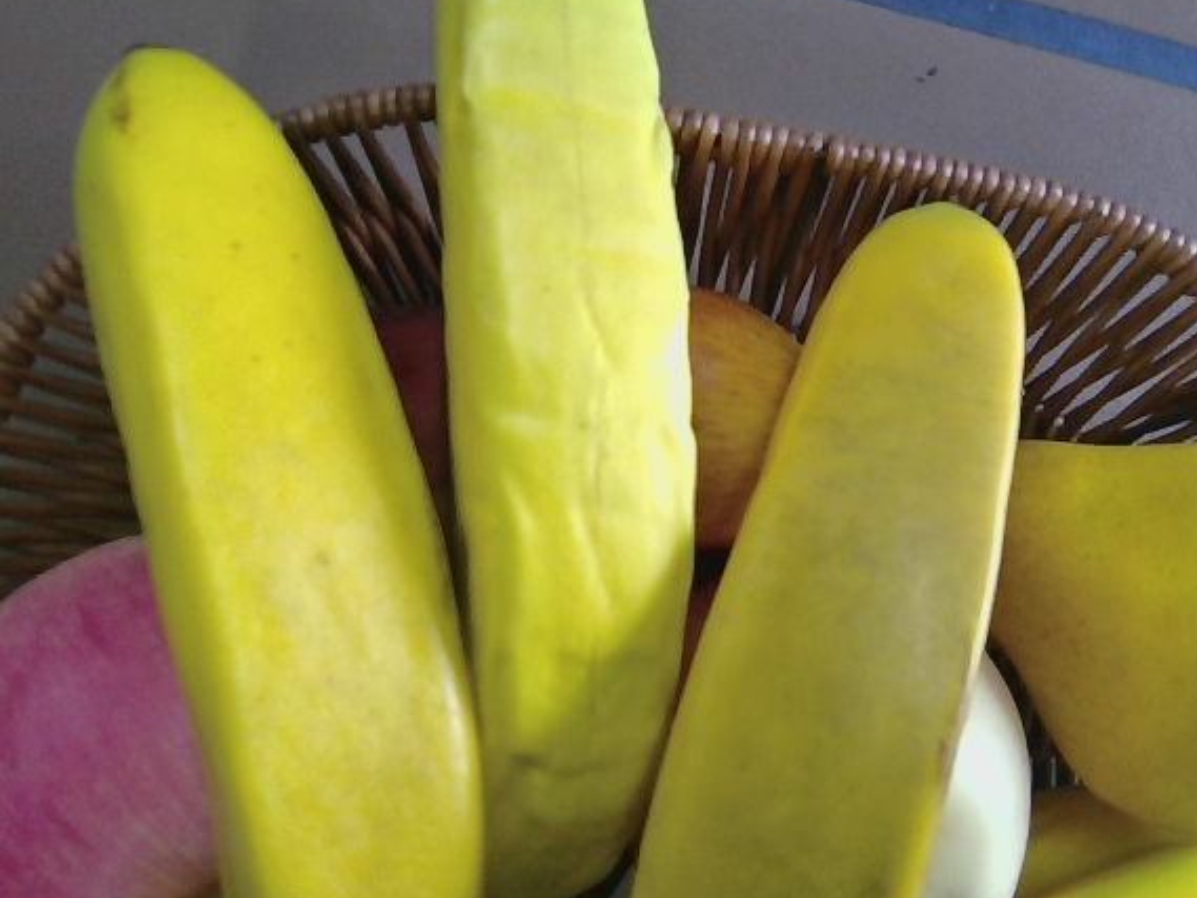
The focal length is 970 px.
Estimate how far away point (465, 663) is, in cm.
13.9
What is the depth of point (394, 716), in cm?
13.0
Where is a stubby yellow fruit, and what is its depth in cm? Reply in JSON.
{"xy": [1170, 619], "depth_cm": 16.9}
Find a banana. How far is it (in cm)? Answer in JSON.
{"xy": [278, 482], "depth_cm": 13.0}
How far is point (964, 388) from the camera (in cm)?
15.2
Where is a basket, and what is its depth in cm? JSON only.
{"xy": [1158, 341], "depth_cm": 20.7}
